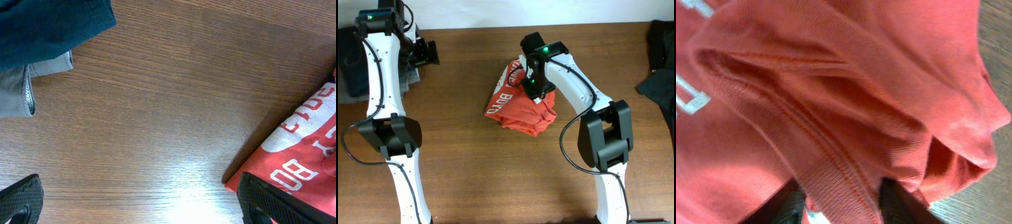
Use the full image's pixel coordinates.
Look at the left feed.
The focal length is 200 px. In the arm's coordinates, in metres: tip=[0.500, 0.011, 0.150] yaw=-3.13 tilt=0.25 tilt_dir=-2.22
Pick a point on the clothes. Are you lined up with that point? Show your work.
Clothes: pixel (310, 143)
Where the gripper would land: (120, 107)
Gap right in the image: about 0.247 m
Gap up in the image: about -0.048 m
Image right, in the arm's axes = (cos(yaw), sin(yaw)) = (cos(-3.13), sin(-3.13)) = (-1.000, -0.012)
Image up, in the arm's axes = (-sin(yaw), cos(yaw)) = (0.012, -1.000)
Move = gap right * image right + gap up * image up = 0.247 * (-1.000, -0.012) + (-0.048) * (0.012, -1.000) = (-0.248, 0.045) m
New position = tip + move = (0.500, 0.011) + (-0.248, 0.045) = (0.252, 0.056) m
Distance to move = sqrt((-0.248)^2 + 0.045^2) = 0.252 m
Lined up (within 0.02 m)? 0.252 >= 0.02, so no
